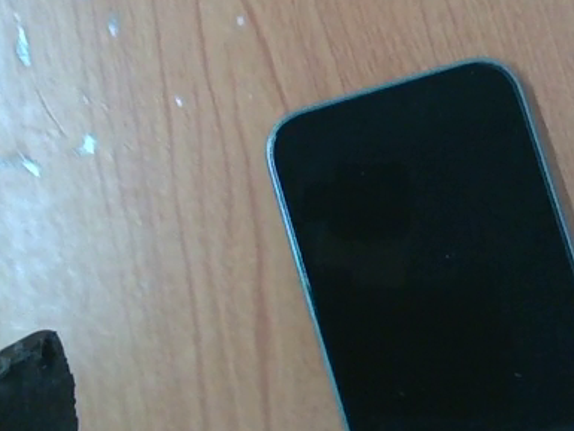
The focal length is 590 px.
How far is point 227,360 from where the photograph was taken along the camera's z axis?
0.17 m

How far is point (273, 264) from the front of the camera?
0.546 feet

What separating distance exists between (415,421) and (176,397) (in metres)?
0.07

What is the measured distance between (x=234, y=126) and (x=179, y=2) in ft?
0.13

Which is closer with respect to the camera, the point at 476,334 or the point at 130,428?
the point at 476,334

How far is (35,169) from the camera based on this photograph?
0.17m

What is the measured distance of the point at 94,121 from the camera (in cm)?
17.1

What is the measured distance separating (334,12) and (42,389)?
4.60 inches

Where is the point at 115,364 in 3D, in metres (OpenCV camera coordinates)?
(-0.048, 0.041, 0.174)

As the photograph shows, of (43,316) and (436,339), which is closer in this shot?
(436,339)

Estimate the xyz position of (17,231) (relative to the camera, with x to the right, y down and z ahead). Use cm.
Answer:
(-7.7, 0.4, 17.5)

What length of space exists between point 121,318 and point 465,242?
0.10 metres

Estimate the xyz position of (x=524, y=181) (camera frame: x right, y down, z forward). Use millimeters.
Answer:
(63, -9, 150)

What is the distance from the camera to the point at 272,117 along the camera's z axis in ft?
0.54

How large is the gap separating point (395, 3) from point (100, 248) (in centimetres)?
10.8

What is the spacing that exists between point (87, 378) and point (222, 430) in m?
0.04

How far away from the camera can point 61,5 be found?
0.17 metres

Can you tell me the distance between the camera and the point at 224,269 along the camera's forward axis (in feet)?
0.55

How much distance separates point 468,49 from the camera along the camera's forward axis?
0.16 meters

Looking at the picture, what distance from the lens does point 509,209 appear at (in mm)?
151
